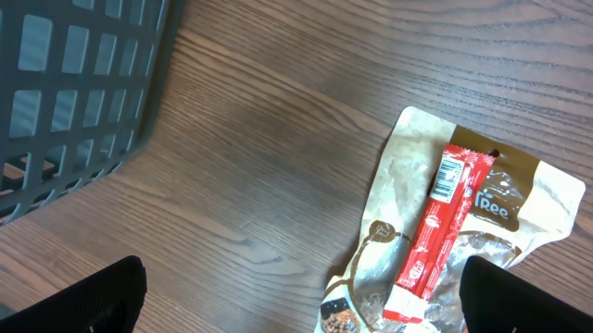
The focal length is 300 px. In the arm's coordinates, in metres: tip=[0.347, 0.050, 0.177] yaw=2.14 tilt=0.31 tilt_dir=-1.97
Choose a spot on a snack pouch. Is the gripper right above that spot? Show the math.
Snack pouch: at (523, 208)
Spot straight below the gripper: (333, 165)
Offset right in the picture ≈ 0.150 m
Offset up in the picture ≈ -0.023 m
Picture right, in the arm's axes = (cos(yaw), sin(yaw)) = (cos(2.14), sin(2.14)) = (-0.539, 0.842)
Picture up, in the arm's axes = (-sin(yaw), cos(yaw)) = (-0.842, -0.539)
Move = offset right × picture right + offset up × picture up = 0.150 × (-0.539, 0.842) + (-0.023) × (-0.842, -0.539) = (-0.061, 0.139) m
Target = tip + move = (0.347, 0.050) + (-0.061, 0.139) = (0.286, 0.189) m
Distance to move = √((-0.061)² + 0.139²) = 0.152 m
Lined up (within 0.02 m)? 0.152 ≥ 0.02, so no
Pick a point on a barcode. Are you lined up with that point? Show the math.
Barcode: at (451, 166)
Spot straight below the gripper: (333, 165)
Offset right in the picture ≈ 0.089 m
Offset up in the picture ≈ 0.011 m
Picture right, in the arm's axes = (cos(yaw), sin(yaw)) = (cos(2.14), sin(2.14)) = (-0.539, 0.842)
Picture up, in the arm's axes = (-sin(yaw), cos(yaw)) = (-0.842, -0.539)
Move = offset right × picture right + offset up × picture up = 0.089 × (-0.539, 0.842) + 0.011 × (-0.842, -0.539) = (-0.057, 0.069) m
Target = tip + move = (0.347, 0.050) + (-0.057, 0.069) = (0.290, 0.119) m
Distance to move = √((-0.057)² + 0.069²) = 0.089 m
Lined up (within 0.02 m)? 0.089 ≥ 0.02, so no
